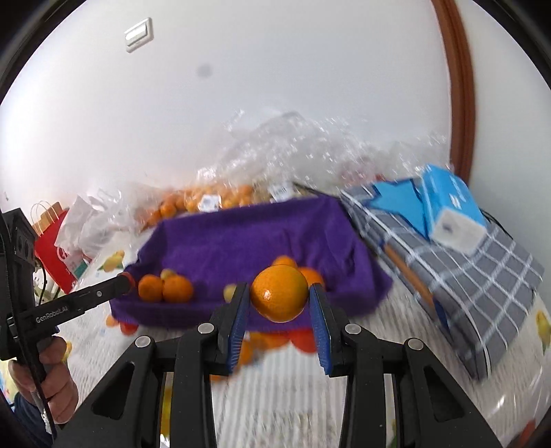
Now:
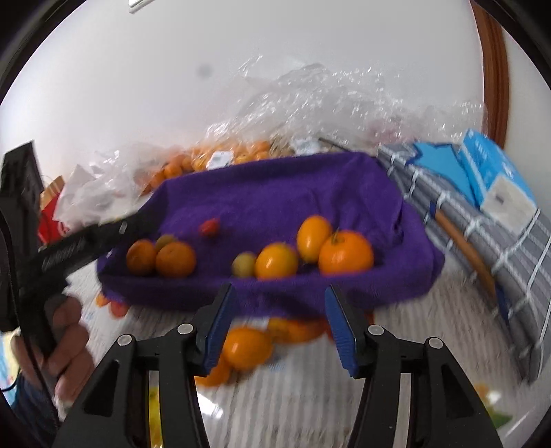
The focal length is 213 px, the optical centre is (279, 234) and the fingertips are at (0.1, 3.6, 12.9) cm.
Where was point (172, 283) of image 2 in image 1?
[175, 307]
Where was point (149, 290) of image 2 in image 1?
[157, 313]
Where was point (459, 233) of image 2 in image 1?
[403, 262]
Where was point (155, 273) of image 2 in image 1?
[162, 299]
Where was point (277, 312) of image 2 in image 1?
[255, 326]
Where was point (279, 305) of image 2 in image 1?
[255, 321]
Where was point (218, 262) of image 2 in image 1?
[211, 291]
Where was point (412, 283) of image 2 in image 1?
[359, 304]
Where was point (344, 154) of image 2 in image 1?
[313, 199]
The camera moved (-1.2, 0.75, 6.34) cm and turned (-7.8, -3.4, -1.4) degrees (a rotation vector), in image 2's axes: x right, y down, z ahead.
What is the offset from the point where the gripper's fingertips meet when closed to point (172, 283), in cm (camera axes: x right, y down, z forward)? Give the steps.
In image 1: (175, 307)
Lens distortion: too large to triangulate
Depth ≈ 15.4 cm
Right of the camera ≈ -8.7 cm
Down from the camera ≈ 4.0 cm
From the fingertips = (right, down, depth) - fingertips = (-8.7, 4.0, 15.4) - (0.1, 3.6, 12.9) = (-8.8, 0.4, 2.5) cm
Between the fingers? no
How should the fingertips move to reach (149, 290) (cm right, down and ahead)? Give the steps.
In image 1: (157, 313)
Lens distortion: too large to triangulate
Depth ≈ 16.0 cm
Right of the camera ≈ -11.7 cm
Down from the camera ≈ 5.0 cm
From the fingertips = (right, down, depth) - fingertips = (-11.7, 5.0, 16.0) - (0.1, 3.6, 12.9) = (-11.8, 1.4, 3.1) cm
Between the fingers? no
